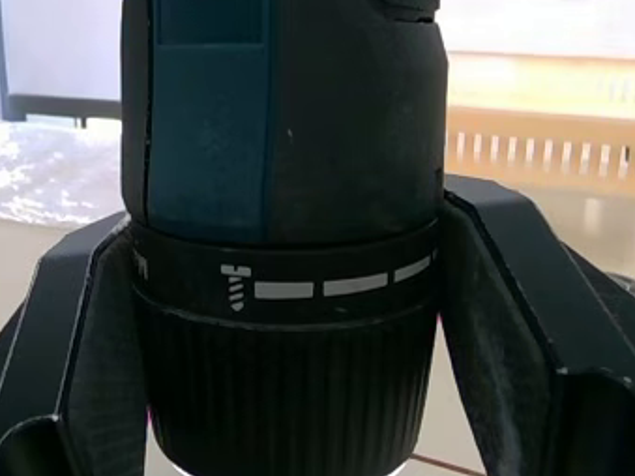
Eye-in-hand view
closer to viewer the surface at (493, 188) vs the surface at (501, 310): the surface at (501, 310)
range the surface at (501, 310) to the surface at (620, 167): 16.7 inches
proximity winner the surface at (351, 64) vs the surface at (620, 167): the surface at (351, 64)
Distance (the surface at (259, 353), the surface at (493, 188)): 1.4 inches
